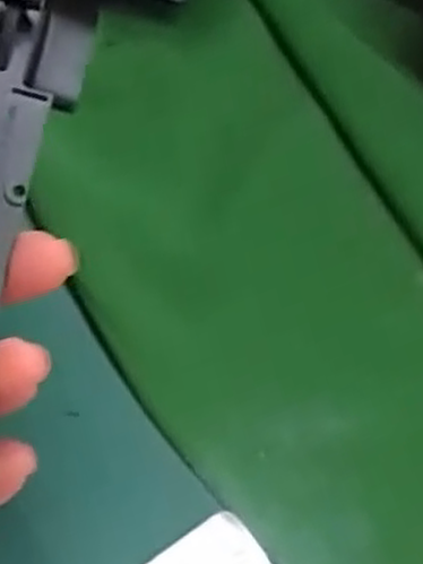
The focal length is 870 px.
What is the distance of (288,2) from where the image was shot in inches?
13.62

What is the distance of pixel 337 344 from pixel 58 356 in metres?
0.090

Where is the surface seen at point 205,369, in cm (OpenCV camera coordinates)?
(-0.2, 2.8, 28.0)

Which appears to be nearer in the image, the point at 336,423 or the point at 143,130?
the point at 336,423

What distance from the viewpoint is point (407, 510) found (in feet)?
0.867

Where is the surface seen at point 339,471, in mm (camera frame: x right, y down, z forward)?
(39, 57, 267)

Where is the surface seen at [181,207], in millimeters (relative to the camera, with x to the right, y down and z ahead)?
(-11, -26, 306)

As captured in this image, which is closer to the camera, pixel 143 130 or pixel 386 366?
pixel 386 366

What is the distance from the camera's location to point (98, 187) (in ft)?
0.998

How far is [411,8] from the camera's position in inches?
13.64

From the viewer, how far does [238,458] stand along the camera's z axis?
26.7cm

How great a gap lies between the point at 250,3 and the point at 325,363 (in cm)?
15.0

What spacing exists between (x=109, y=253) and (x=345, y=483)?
0.106 metres

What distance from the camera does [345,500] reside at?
0.868 feet

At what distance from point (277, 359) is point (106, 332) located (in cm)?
5.6

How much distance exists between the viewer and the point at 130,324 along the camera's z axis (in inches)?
11.13

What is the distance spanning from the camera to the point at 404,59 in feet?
1.109

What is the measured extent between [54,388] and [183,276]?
5.8 cm

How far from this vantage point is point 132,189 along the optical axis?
0.306 m
